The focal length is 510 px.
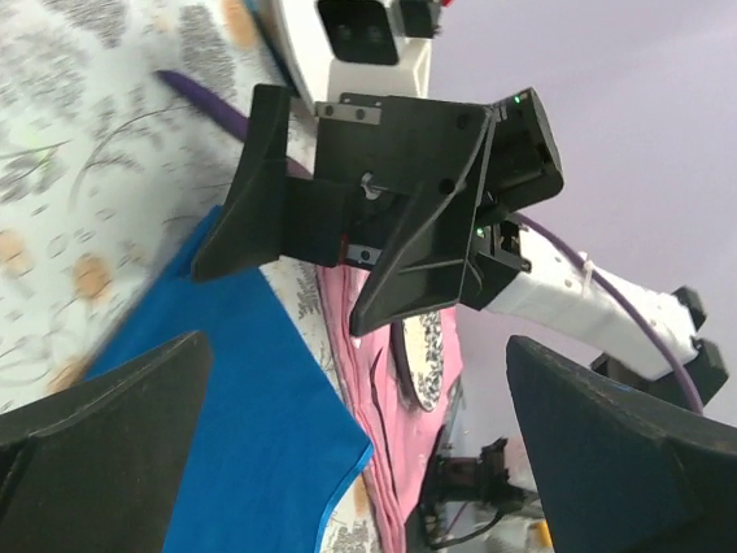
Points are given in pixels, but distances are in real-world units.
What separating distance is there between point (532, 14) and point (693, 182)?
359 millimetres

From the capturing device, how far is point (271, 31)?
0.410 metres

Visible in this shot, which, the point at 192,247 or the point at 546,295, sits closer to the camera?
the point at 192,247

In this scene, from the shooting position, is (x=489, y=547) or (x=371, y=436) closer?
(x=371, y=436)

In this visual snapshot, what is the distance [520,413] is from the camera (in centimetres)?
13.6

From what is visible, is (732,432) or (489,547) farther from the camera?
(489,547)

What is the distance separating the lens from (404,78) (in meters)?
0.277

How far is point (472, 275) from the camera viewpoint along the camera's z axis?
36.8cm

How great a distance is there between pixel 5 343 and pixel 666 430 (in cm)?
20.4

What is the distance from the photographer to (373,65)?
0.282m

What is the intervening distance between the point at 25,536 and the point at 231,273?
210 millimetres

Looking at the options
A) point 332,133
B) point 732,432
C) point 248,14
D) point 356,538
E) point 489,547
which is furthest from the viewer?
point 489,547

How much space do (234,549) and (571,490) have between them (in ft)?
0.791

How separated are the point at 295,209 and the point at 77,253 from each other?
4.96 inches

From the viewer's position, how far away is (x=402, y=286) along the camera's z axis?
0.238 metres

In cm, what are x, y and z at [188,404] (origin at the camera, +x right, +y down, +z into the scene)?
(-4.7, 3.4, 13.2)

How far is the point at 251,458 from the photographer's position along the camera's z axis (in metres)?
0.311

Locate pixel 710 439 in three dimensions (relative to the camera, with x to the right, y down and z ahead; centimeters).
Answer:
(4.9, 2.3, 7.2)

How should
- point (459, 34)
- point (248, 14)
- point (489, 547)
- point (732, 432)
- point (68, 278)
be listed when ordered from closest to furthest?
point (732, 432)
point (68, 278)
point (248, 14)
point (459, 34)
point (489, 547)

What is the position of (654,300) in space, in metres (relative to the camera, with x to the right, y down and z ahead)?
(0.244, 0.021, 0.434)

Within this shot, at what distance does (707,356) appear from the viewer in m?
0.412

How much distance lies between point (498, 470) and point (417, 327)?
0.219 m

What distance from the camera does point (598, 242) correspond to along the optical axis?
852 mm
